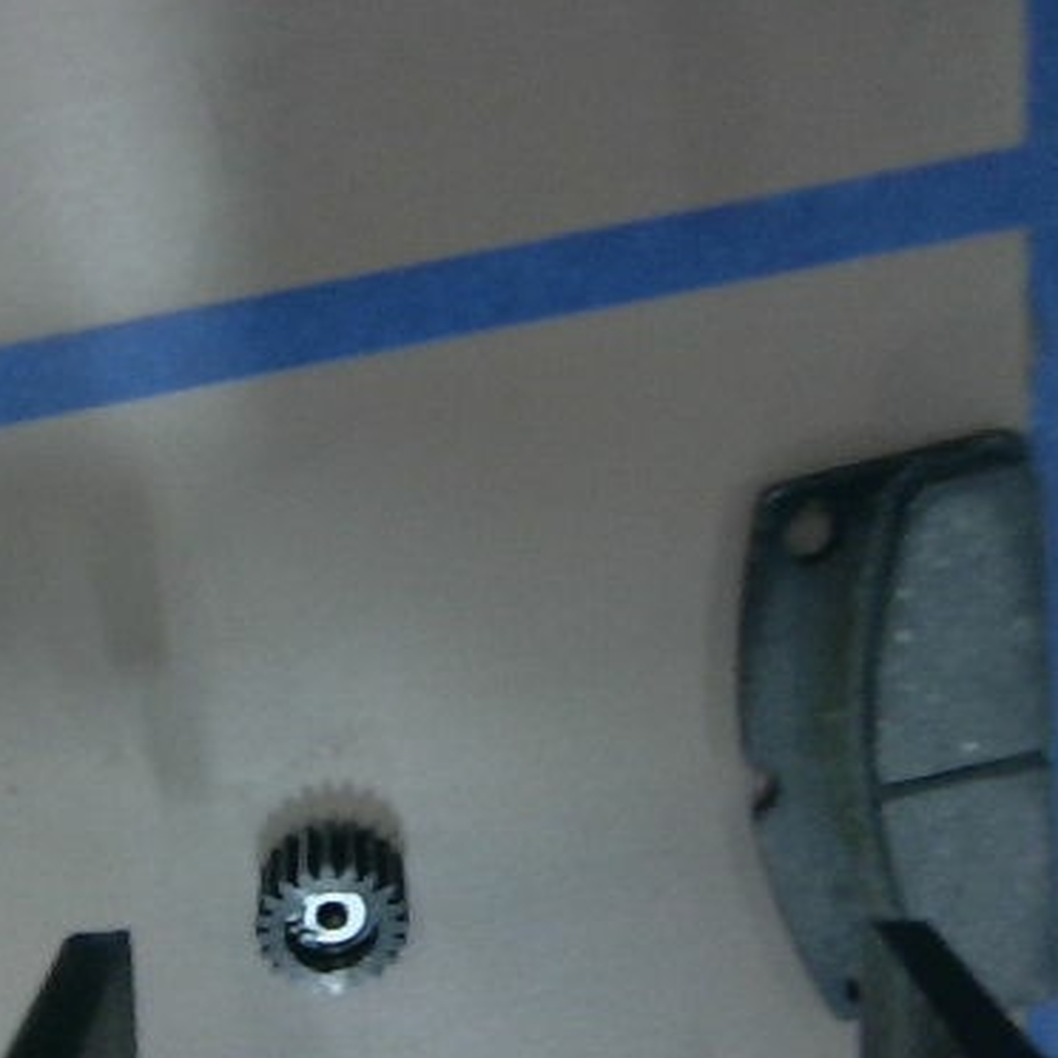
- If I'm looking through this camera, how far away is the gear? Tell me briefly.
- Roughly 7.3 in.
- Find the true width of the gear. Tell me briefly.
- Probably around 0.8 in.
